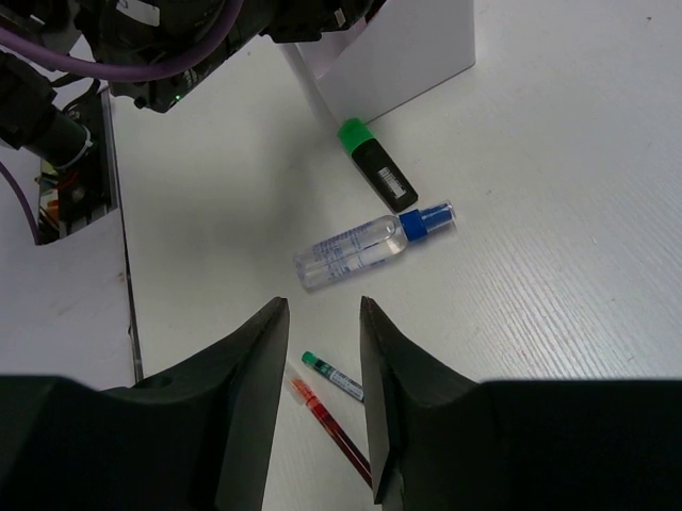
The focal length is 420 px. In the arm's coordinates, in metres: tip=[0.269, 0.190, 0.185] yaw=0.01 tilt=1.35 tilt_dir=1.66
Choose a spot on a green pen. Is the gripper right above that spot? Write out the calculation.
Green pen: pixel (352, 388)
Where the gripper would land: (409, 385)
Error right in the picture ≈ -0.040 m
Error up in the picture ≈ -0.001 m
Picture right, in the arm's axes = (cos(yaw), sin(yaw)) = (cos(0.01), sin(0.01)) = (1.000, 0.010)
Picture up, in the arm's axes = (-sin(yaw), cos(yaw)) = (-0.010, 1.000)
Move = error right × picture right + error up × picture up = -0.040 × (1.000, 0.010) + (-0.001) × (-0.010, 1.000) = (-0.040, -0.001) m
Target = tip + move = (0.269, 0.190) + (-0.040, -0.001) = (0.229, 0.189) m
Distance to move = √((-0.040)² + (-0.001)²) = 0.040 m
Lined up (within 0.02 m)? 0.040 ≥ 0.02, so no
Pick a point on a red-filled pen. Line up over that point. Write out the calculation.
Red-filled pen: pixel (296, 385)
Where the gripper would land: (409, 385)
Error right in the picture ≈ -0.087 m
Error up in the picture ≈ 0.003 m
Picture right, in the arm's axes = (cos(yaw), sin(yaw)) = (cos(0.01), sin(0.01)) = (1.000, 0.010)
Picture up, in the arm's axes = (-sin(yaw), cos(yaw)) = (-0.010, 1.000)
Move = error right × picture right + error up × picture up = -0.087 × (1.000, 0.010) + 0.003 × (-0.010, 1.000) = (-0.087, 0.002) m
Target = tip + move = (0.269, 0.190) + (-0.087, 0.002) = (0.182, 0.192) m
Distance to move = √((-0.087)² + 0.002²) = 0.087 m
Already lined up (within 0.02 m)? 0.087 ≥ 0.02, so no
